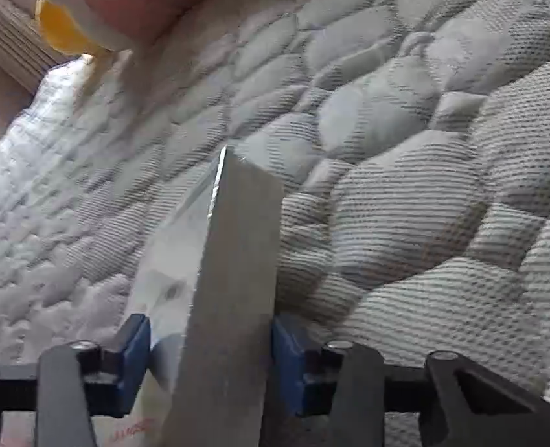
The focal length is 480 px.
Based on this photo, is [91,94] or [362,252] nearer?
[362,252]

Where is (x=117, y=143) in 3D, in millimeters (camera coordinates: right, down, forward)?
(-164, -84, 484)

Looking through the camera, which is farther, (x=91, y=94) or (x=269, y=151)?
(x=91, y=94)

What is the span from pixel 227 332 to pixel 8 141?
57.10 inches

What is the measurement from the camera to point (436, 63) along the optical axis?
22.0cm

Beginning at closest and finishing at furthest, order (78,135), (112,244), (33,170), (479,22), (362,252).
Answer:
(362,252) → (479,22) → (112,244) → (78,135) → (33,170)

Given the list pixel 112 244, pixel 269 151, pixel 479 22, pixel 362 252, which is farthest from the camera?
pixel 112 244

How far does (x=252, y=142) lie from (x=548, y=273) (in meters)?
0.196

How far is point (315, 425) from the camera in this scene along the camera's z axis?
13.6 centimetres

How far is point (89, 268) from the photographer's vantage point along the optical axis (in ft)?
1.129

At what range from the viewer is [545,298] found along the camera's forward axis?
12.7 cm

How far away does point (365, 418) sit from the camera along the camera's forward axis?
71 millimetres

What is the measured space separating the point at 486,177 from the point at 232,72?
267 mm

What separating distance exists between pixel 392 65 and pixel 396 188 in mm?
86

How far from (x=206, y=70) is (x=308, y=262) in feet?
0.942

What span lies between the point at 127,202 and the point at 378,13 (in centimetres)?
23.4

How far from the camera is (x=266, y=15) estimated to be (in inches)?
16.22

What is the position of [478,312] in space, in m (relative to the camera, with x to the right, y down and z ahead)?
(0.064, 0.028, 0.140)

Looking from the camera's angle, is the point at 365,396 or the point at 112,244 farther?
the point at 112,244

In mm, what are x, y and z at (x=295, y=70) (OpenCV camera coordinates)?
(15, -100, 307)

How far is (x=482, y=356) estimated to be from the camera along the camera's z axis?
13.1 centimetres

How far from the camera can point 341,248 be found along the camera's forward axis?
0.197 metres

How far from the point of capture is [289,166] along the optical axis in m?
0.251
